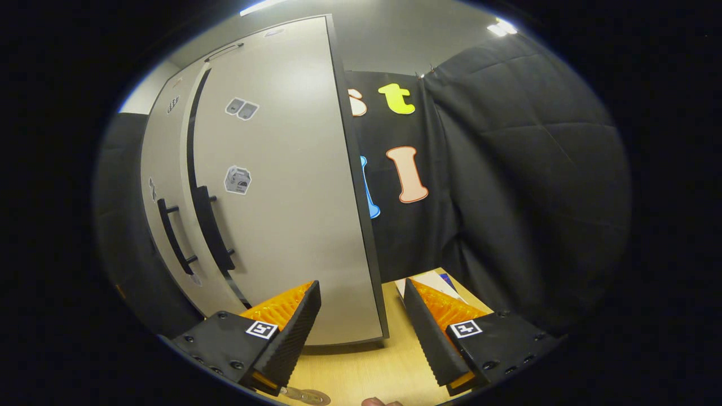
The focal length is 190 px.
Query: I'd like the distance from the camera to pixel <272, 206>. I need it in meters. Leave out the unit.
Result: 0.231
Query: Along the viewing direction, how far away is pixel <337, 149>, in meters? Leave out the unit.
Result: 0.243
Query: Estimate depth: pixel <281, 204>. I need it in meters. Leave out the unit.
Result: 0.235
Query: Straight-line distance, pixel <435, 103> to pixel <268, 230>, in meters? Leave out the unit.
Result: 1.168
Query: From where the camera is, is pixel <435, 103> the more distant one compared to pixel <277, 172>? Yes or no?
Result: Yes.
